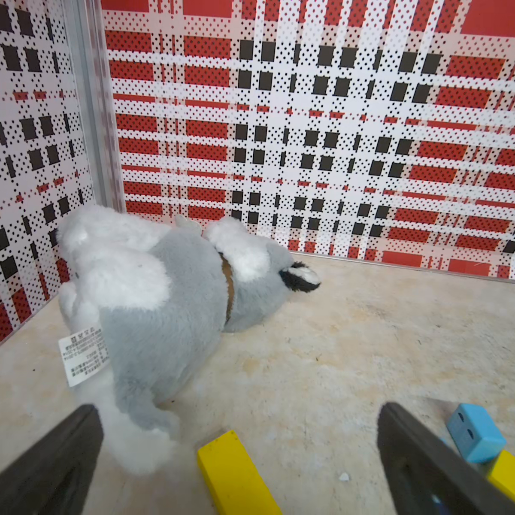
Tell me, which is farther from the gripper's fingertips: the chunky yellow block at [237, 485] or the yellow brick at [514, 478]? The yellow brick.
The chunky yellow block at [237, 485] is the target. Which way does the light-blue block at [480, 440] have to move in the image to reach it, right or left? Left.
